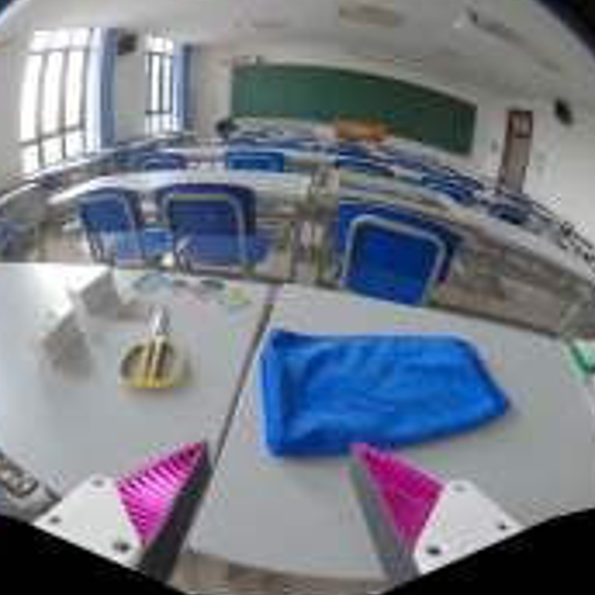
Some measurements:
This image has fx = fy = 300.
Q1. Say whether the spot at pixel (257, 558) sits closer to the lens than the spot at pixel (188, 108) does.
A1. Yes

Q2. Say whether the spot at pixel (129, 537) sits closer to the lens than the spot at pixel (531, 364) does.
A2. Yes

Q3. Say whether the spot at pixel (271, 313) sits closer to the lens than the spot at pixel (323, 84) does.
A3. Yes

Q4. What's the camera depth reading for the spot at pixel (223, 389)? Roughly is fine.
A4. That's 0.31 meters.

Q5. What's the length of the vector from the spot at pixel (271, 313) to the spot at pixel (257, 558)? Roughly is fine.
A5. Around 0.32 meters.

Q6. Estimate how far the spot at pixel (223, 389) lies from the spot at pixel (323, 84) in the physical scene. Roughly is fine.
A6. It comes to 7.04 meters.

